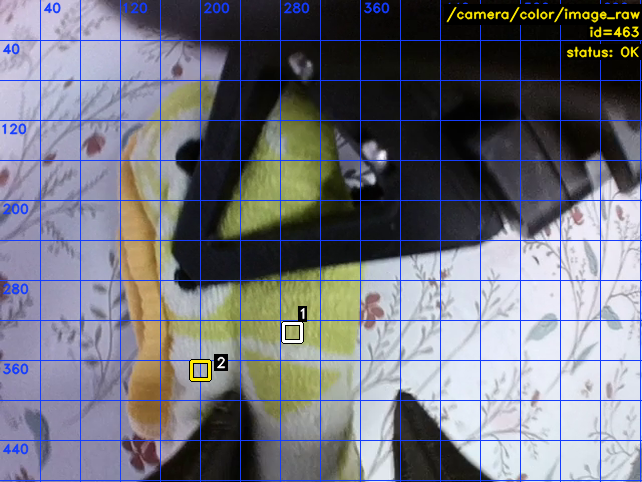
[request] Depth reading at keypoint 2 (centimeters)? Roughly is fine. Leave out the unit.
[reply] 9
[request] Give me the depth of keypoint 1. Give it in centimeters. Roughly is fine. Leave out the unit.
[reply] 8
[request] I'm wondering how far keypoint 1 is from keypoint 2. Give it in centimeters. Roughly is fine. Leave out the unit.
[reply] 3
